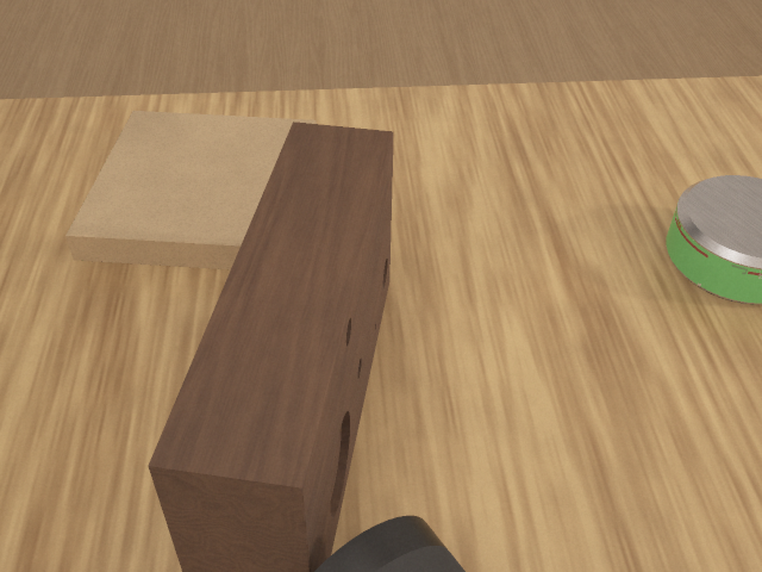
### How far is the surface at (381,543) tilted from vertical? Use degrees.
About 84 deg.

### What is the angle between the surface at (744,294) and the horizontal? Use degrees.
About 89 deg.

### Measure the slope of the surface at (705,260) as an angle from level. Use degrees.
About 90 deg.

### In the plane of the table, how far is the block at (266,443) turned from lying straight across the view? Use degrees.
About 81 deg.

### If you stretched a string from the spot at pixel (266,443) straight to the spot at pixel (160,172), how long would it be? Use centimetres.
About 30 cm.

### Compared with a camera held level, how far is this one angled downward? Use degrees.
About 44 deg.

